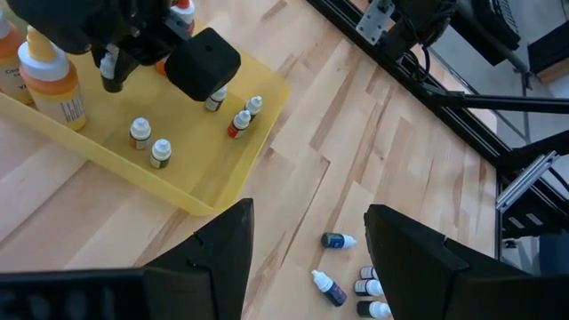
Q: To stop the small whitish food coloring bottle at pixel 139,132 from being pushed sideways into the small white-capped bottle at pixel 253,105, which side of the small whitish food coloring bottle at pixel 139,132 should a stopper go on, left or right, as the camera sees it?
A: right
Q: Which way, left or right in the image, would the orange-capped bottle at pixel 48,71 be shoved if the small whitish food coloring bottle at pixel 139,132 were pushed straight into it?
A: left
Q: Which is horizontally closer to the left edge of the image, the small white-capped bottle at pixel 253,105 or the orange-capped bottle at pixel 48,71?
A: the orange-capped bottle
